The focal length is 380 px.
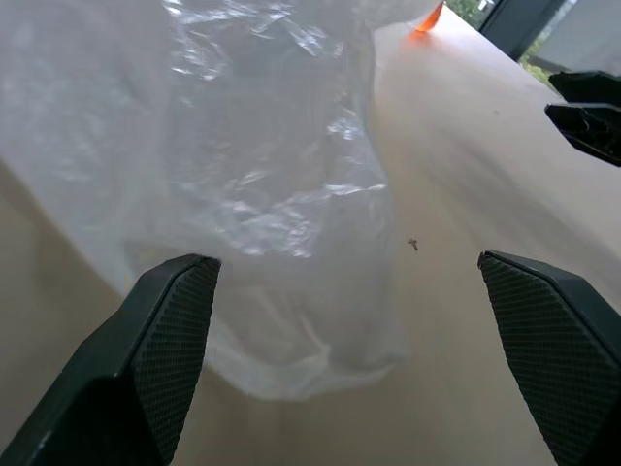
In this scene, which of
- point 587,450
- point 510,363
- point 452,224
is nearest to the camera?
point 587,450

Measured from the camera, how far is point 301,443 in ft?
0.32

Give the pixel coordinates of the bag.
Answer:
(243, 175)

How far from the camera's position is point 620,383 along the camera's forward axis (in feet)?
0.19

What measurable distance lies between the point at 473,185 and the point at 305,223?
0.16 metres

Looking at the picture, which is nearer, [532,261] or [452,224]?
[532,261]

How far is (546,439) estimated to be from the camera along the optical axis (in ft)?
0.24

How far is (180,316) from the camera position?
73mm

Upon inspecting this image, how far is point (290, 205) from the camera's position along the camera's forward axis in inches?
4.54

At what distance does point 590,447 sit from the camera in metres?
0.06

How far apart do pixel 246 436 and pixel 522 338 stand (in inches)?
2.64

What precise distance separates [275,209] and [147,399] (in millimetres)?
64

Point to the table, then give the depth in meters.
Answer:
[465,195], 0.220 meters

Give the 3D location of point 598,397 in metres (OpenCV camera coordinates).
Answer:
(0.046, 0.026, 0.061)

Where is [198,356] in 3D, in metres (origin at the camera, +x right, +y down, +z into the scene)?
(-0.024, 0.026, 0.082)

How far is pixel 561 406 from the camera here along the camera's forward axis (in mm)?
70

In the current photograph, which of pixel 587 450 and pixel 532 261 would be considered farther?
pixel 532 261

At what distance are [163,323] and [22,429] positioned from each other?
0.02 metres

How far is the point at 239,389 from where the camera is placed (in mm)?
101
